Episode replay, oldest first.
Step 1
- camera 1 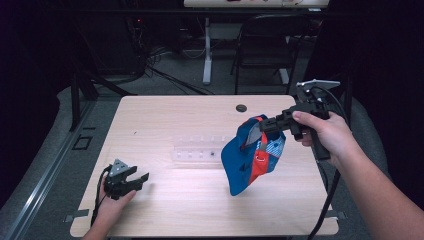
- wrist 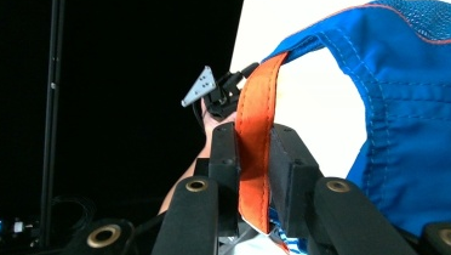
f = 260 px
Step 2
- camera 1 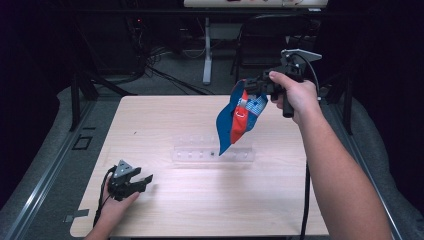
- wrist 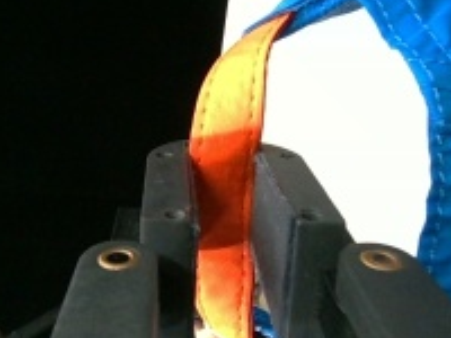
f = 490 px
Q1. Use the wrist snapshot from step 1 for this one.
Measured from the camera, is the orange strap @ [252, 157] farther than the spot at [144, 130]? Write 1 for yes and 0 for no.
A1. 0

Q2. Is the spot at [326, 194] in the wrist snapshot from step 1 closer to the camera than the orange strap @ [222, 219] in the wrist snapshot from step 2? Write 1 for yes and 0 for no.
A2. 1

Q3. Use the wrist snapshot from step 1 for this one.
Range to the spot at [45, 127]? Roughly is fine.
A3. Approx. 1.1 m.

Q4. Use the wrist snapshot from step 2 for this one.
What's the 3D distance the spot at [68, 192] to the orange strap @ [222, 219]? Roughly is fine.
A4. Approx. 1.2 m.

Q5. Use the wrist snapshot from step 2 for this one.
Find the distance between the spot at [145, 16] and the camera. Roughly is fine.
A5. Approx. 1.4 m.

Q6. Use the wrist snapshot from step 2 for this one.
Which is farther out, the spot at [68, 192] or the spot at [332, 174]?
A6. The spot at [68, 192].

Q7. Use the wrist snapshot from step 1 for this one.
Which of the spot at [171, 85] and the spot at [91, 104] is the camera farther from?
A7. The spot at [171, 85].

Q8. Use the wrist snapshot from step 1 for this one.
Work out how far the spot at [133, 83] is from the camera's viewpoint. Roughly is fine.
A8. Approx. 1.2 m.

